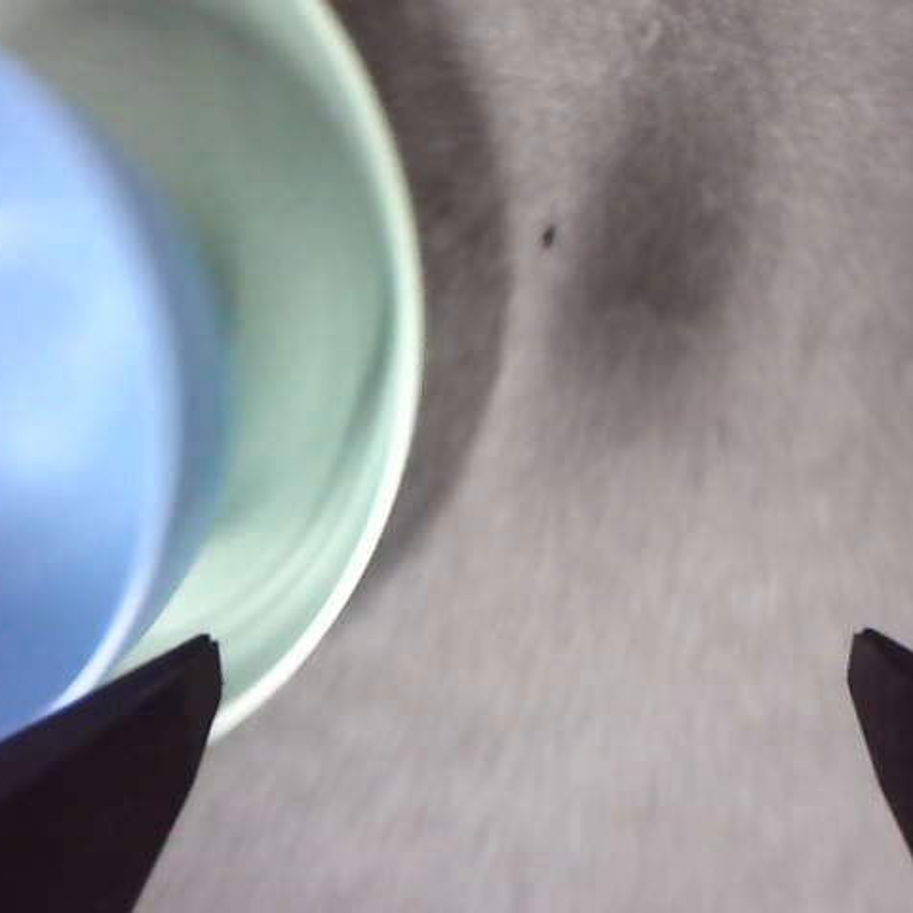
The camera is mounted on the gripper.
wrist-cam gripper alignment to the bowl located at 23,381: Left: 4.9 inches / up: 0.5 inches.
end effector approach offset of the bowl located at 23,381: 3.8 inches.
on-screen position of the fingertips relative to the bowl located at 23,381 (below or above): Below.
